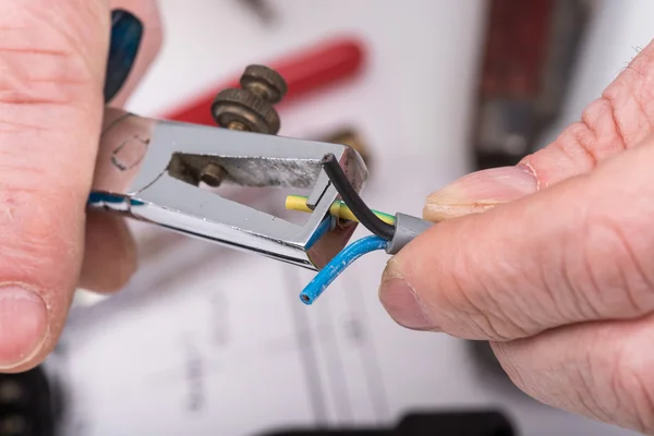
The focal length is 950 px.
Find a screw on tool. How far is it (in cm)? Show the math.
Position in the image: (247, 109)
Edge pixels: (203, 181), (273, 70)
Span in pixels = sqrt((273 - 203)**2 + (181 - 70)**2) = 131 px
True span ~ 2.6 cm
Depth = focal length * true span / span in pixels = 950 * 2.6 / 131 = 18.9 cm
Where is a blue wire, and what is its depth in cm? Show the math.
Position in the image: (340, 266)
Edge pixels: (300, 299), (378, 237)
Span in pixels = sqrt((378 - 300)**2 + (299 - 237)**2) = 100 px
True span ~ 1.8 cm
Depth = focal length * true span / span in pixels = 950 * 1.8 / 100 = 17.1 cm
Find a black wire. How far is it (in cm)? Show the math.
Position in the image: (355, 200)
Edge pixels: (323, 158), (388, 240)
Span in pixels = sqrt((388 - 323)**2 + (240 - 158)**2) = 105 px
True span ~ 1.8 cm
Depth = focal length * true span / span in pixels = 950 * 1.8 / 105 = 16.3 cm
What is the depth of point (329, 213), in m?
0.173
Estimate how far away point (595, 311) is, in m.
0.160
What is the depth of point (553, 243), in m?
0.155
